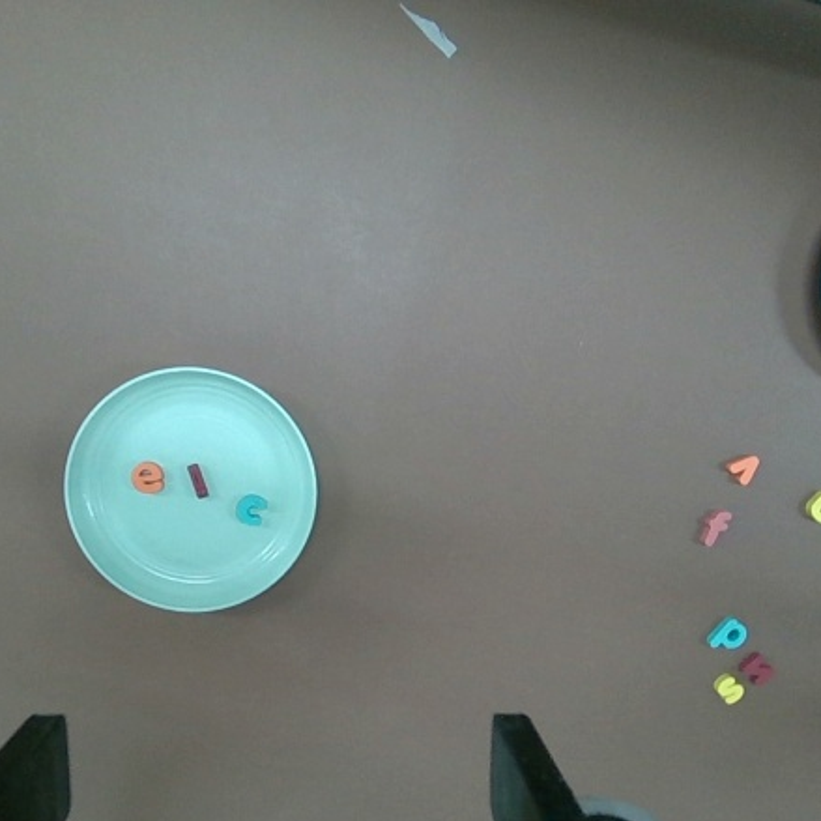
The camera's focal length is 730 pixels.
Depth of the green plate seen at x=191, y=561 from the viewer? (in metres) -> Approximately 0.600 metres.
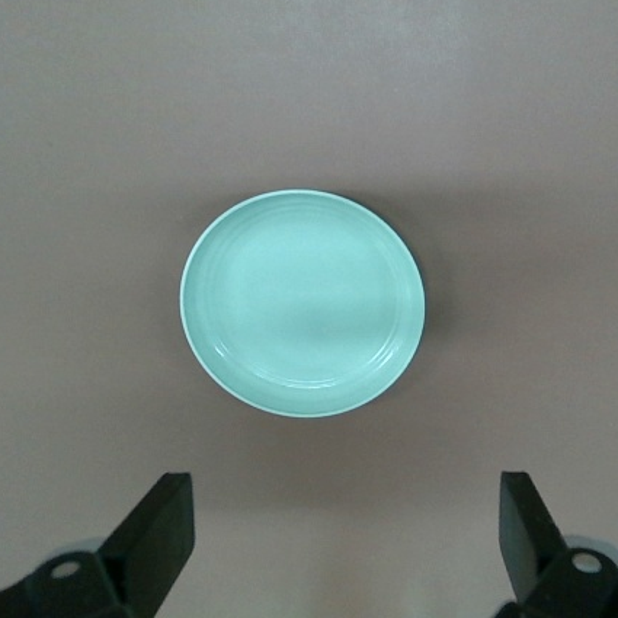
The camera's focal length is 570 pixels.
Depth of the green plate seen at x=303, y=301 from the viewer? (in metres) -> Approximately 0.477 metres.
